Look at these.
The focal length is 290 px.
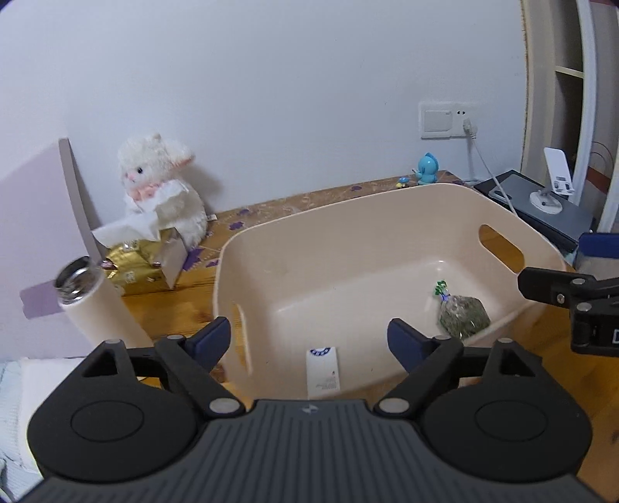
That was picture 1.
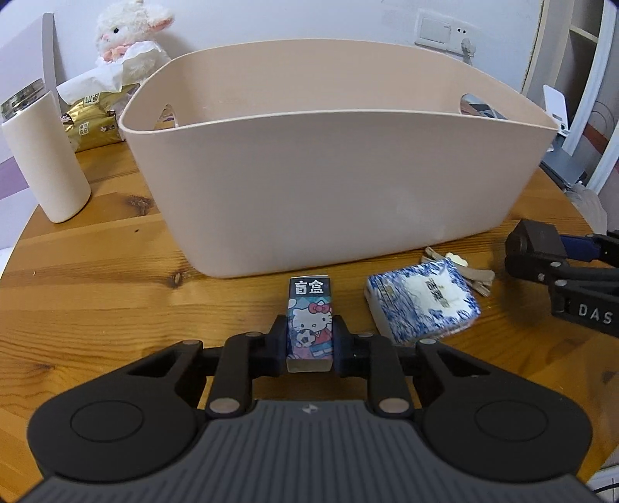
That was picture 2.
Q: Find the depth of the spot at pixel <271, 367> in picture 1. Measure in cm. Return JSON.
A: {"value_cm": 28.5}
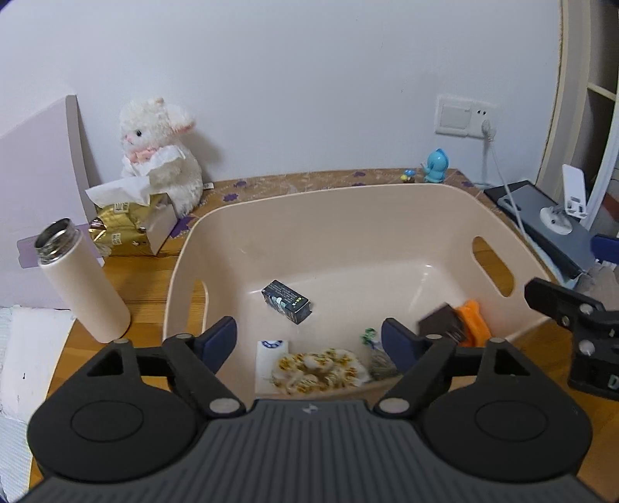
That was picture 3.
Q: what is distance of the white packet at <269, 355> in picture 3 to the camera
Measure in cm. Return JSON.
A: {"value_cm": 26.7}
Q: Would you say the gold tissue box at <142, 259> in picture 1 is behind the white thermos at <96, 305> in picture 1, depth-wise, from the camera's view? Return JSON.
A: {"value": true}
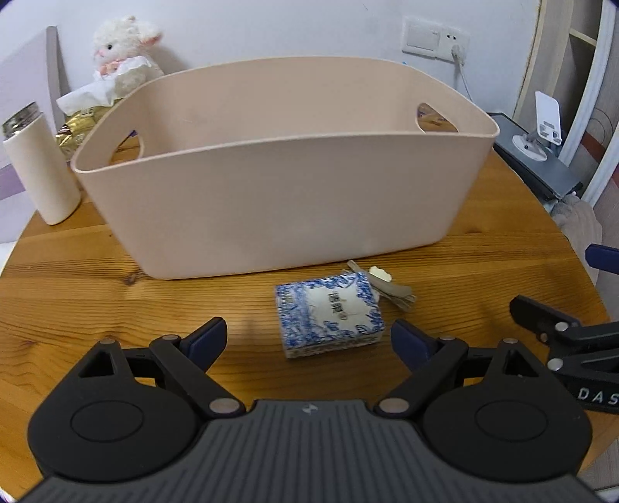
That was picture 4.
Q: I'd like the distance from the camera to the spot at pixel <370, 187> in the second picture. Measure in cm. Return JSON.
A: {"value_cm": 13.8}
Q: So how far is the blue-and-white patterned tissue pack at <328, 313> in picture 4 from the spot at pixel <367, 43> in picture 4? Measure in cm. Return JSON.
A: {"value_cm": 59.0}
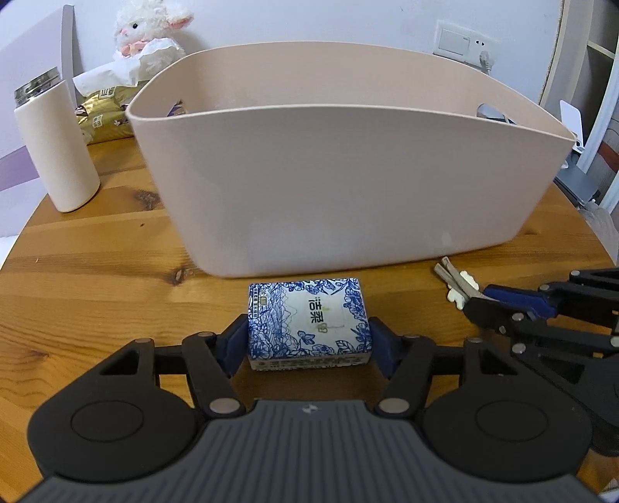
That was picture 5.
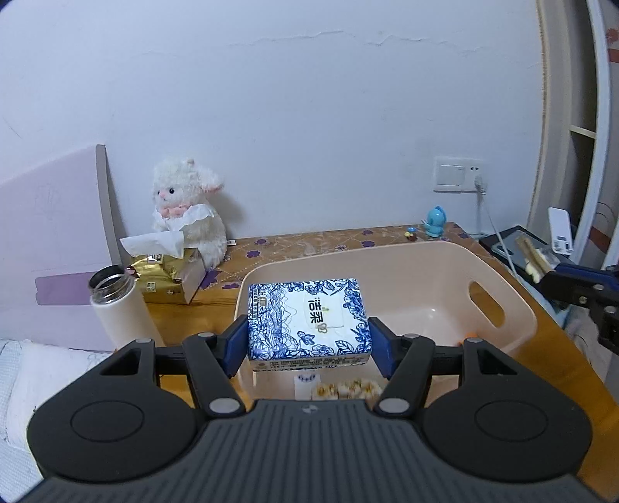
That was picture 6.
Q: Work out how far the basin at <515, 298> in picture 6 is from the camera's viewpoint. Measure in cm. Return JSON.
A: {"value_cm": 26.3}
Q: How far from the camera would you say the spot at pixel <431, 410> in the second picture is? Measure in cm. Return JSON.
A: {"value_cm": 5.5}
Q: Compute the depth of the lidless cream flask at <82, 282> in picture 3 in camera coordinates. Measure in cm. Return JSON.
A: {"value_cm": 23.4}
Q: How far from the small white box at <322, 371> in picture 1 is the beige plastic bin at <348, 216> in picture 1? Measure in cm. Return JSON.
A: {"value_cm": 17.2}
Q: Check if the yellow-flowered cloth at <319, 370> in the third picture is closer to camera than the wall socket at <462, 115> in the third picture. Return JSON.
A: {"value": true}
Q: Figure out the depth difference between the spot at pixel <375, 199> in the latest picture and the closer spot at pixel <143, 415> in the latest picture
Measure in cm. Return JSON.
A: {"value_cm": 61.8}
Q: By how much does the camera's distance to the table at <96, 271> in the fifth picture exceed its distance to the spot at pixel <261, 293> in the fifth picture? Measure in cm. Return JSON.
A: {"value_cm": 3.5}
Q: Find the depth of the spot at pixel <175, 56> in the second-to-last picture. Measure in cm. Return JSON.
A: {"value_cm": 37.5}
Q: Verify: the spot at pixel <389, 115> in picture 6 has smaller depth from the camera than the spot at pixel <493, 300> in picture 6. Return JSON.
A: {"value": false}
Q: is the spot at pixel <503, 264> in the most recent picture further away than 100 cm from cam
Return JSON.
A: {"value": false}
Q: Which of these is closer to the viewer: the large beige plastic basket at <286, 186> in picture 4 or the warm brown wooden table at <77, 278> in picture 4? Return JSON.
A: {"value": "large beige plastic basket"}
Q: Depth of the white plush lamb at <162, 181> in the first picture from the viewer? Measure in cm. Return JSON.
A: {"value_cm": 45.4}
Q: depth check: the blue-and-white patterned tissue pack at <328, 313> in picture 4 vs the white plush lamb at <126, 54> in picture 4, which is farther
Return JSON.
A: {"value": "white plush lamb"}
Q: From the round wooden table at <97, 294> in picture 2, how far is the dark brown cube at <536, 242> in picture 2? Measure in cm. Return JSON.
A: {"value_cm": 33.1}
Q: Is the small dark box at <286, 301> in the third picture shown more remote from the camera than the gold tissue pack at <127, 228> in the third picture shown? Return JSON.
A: {"value": false}
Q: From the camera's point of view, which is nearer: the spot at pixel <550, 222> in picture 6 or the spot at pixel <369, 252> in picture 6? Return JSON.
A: {"value": "spot at pixel <369, 252> in picture 6"}
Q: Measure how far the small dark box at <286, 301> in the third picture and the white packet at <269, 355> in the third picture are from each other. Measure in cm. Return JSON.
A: {"value_cm": 6.3}
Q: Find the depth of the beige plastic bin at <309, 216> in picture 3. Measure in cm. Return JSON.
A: {"value_cm": 30.7}
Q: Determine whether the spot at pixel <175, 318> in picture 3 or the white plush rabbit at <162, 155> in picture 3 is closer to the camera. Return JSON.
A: {"value": "spot at pixel <175, 318> in picture 3"}
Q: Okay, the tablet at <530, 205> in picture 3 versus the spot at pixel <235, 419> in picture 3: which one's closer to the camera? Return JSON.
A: {"value": "spot at pixel <235, 419> in picture 3"}
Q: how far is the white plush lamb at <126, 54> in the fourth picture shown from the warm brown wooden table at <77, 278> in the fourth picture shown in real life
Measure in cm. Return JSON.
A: {"value_cm": 42.3}
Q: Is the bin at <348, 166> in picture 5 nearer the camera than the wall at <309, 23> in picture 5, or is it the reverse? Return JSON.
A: {"value": "bin"}
